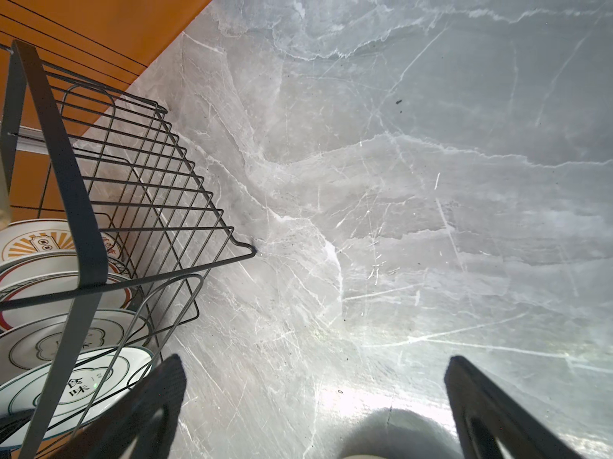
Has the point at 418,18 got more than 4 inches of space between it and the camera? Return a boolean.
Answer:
True
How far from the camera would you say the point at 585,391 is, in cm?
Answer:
~14.1 centimetres.
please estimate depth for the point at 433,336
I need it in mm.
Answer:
~188 millimetres.
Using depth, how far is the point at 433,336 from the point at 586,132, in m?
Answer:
~0.151 metres.
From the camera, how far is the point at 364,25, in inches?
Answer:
~8.6 inches.
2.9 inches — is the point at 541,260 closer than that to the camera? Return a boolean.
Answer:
False
